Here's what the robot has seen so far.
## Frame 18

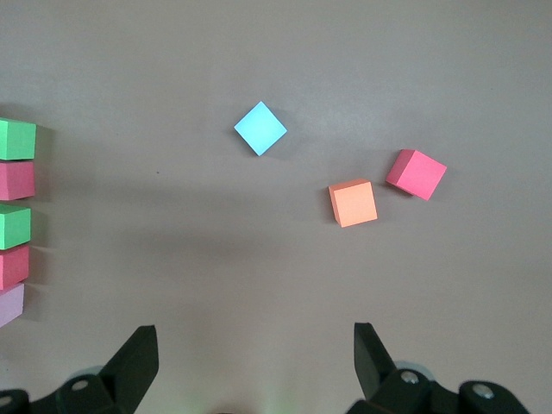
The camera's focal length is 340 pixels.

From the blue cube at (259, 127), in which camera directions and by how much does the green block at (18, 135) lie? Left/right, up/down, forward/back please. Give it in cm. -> left: 39.1 / down: 0.8 / forward: 1.7
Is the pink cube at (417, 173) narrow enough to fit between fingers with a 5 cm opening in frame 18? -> No.
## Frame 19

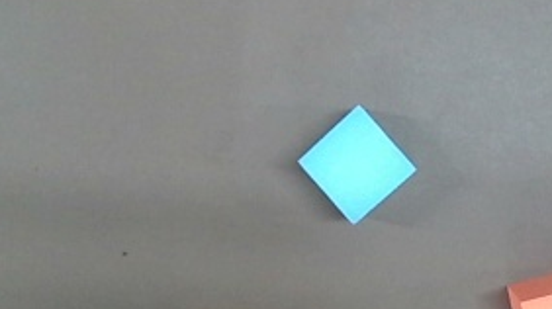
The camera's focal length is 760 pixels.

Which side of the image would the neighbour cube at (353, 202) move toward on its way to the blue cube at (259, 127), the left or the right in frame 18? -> left
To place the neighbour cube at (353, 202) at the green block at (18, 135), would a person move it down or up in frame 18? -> up
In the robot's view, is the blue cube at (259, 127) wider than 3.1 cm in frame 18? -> Yes.
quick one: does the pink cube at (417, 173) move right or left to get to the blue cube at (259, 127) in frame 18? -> left
